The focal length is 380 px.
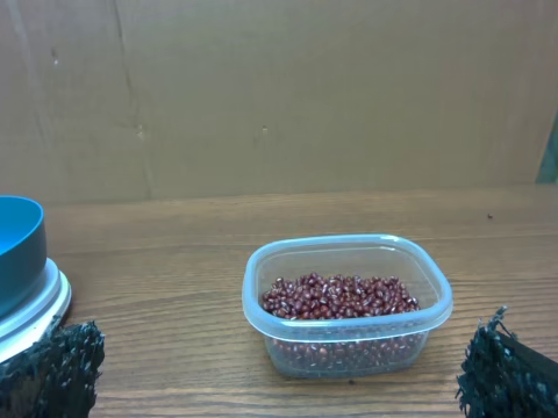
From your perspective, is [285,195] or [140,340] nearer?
[140,340]

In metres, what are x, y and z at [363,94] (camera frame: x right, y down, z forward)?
(0.128, -0.174, 0.569)

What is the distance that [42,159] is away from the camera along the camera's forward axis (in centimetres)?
59.8

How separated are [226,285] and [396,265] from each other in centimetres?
18.3

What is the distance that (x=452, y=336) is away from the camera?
0.334m

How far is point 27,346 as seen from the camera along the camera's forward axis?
0.316 meters

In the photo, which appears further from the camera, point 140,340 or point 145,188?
point 145,188

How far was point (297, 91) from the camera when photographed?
56.4 cm

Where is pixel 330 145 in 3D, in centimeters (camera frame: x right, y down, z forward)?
(8.3, -10.1, 60.2)

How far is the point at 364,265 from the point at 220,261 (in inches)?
7.13

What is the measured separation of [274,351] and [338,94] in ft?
1.345

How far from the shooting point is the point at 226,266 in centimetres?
44.7

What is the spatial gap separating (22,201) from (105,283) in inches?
4.71

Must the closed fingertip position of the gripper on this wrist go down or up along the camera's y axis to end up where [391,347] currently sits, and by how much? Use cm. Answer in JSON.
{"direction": "down", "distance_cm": 6.8}

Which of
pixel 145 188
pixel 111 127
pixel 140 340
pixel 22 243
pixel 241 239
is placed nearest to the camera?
pixel 22 243

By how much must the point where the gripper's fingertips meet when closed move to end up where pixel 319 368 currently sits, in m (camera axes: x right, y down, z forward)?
(0.029, 0.087, 0.192)

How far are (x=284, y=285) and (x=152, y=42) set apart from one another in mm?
399

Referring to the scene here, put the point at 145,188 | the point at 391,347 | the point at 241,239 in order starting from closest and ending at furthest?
1. the point at 391,347
2. the point at 241,239
3. the point at 145,188

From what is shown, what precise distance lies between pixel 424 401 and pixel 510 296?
17.2 centimetres

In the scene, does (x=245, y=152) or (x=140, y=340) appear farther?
(x=245, y=152)

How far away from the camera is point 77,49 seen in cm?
53.1

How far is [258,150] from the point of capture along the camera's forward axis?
601 millimetres

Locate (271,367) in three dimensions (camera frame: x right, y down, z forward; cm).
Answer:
(-0.6, 13.1, 31.2)

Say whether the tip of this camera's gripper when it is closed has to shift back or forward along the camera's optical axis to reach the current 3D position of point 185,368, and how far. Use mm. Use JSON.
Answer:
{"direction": "forward", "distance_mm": 219}

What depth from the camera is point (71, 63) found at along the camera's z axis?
0.539 m

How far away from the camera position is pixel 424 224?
521mm

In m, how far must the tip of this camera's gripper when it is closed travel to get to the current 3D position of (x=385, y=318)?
0.180
